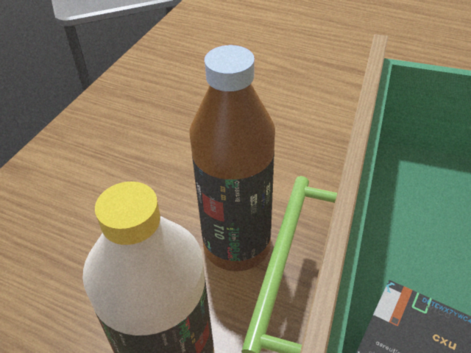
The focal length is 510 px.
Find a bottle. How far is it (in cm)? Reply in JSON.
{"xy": [146, 277], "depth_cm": 25.5}
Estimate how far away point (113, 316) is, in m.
0.262
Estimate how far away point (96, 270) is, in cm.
26.3
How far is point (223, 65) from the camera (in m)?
0.301
